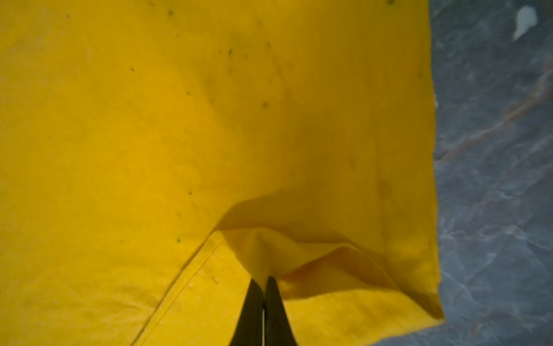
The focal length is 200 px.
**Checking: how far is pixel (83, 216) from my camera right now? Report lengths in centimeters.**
11.9 centimeters.

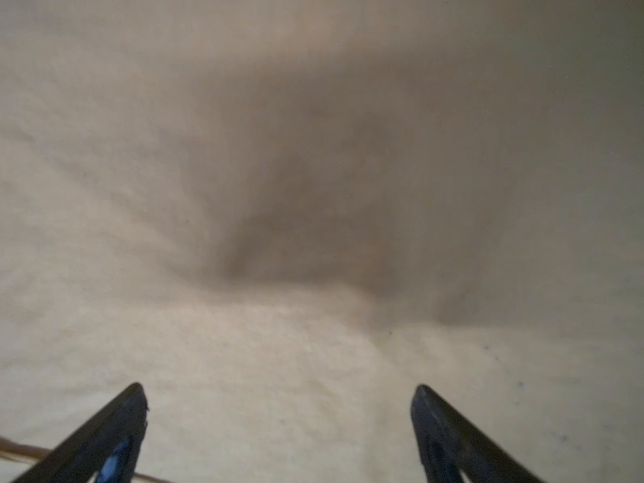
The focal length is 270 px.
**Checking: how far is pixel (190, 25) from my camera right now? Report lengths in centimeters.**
9.9 centimeters.

